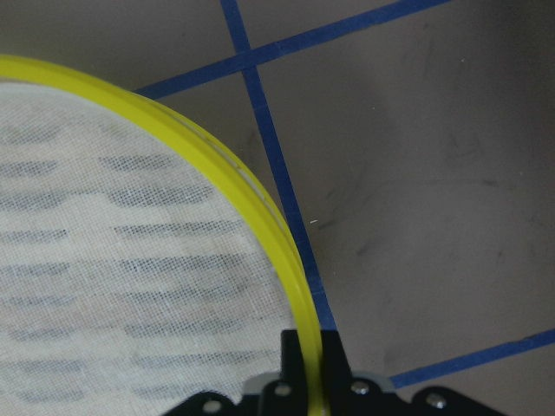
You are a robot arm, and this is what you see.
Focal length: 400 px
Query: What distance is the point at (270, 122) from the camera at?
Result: 26.4cm
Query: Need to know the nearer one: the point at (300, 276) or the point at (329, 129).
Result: The point at (300, 276)
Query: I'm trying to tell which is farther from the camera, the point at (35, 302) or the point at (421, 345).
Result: The point at (421, 345)
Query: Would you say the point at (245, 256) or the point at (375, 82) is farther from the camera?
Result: The point at (375, 82)
